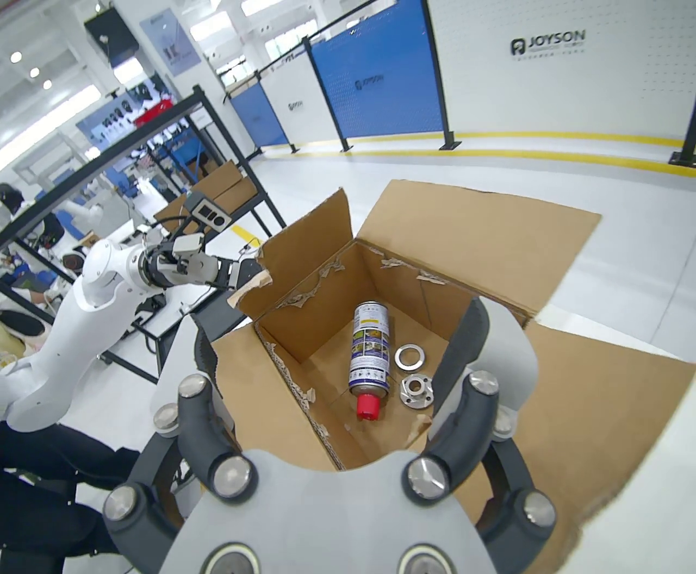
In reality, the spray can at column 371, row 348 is 64 mm wide.
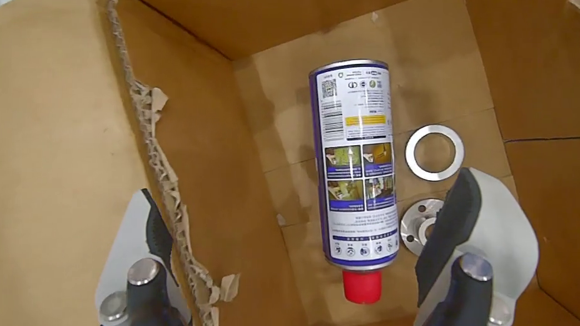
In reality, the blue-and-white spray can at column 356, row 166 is 60 mm wide.
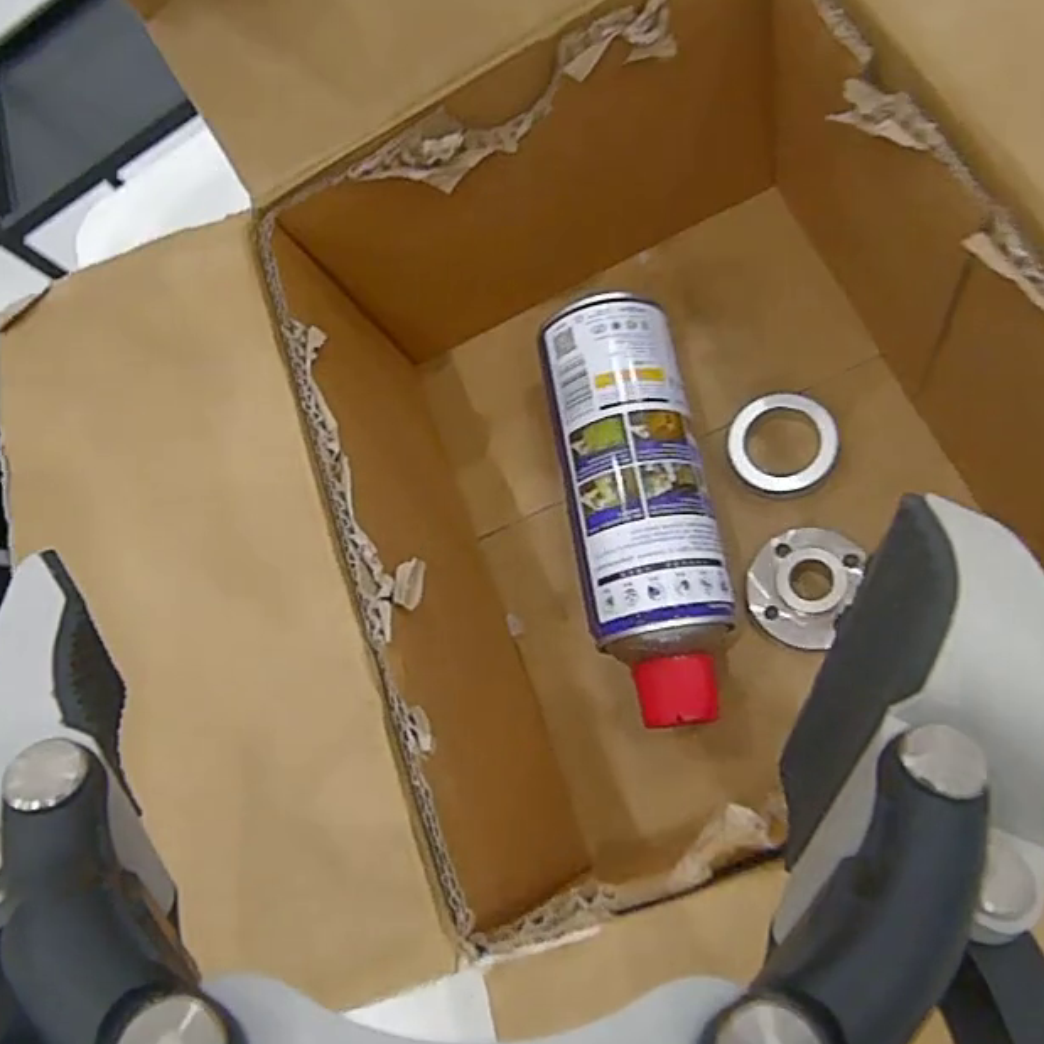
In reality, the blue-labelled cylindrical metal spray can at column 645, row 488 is 61 mm wide.
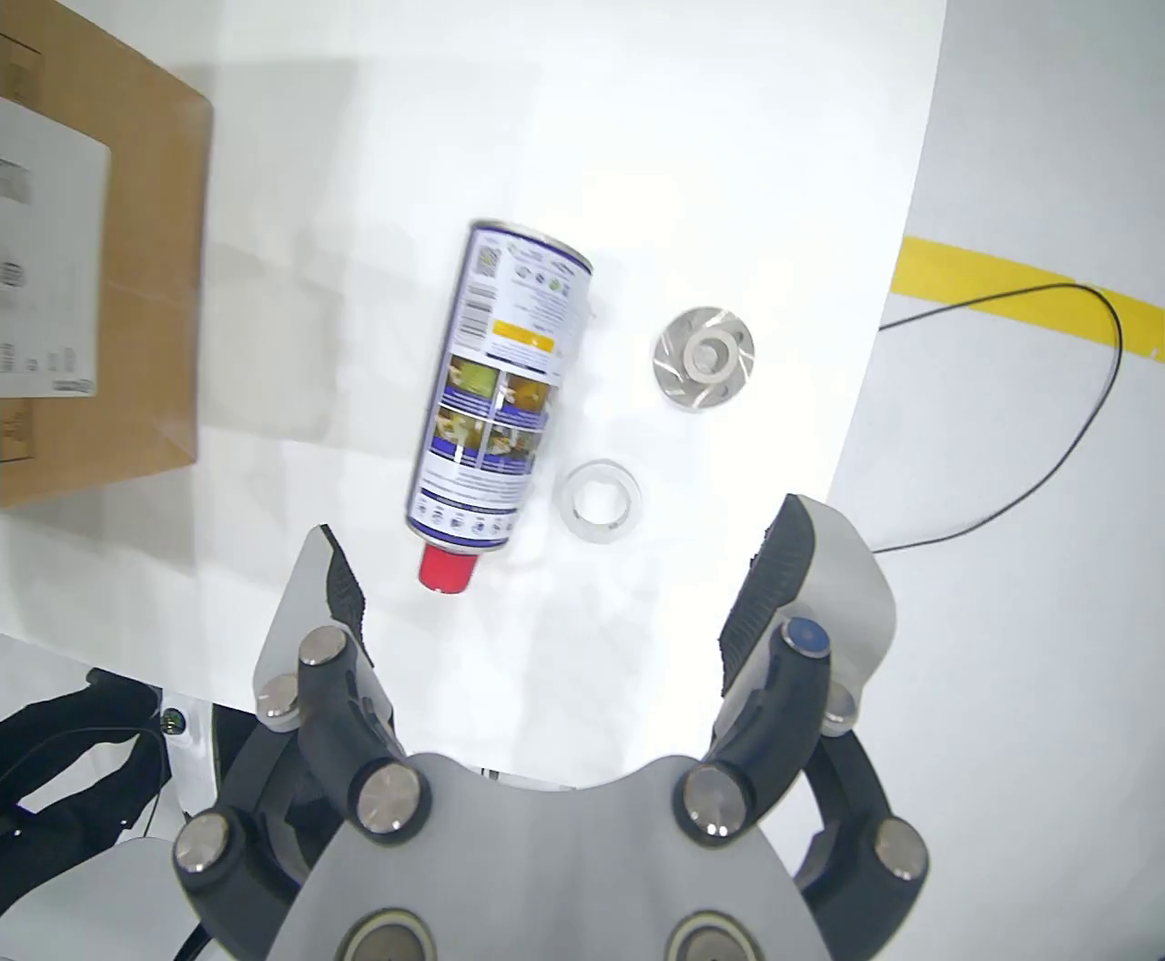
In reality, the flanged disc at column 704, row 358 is 60 mm wide.
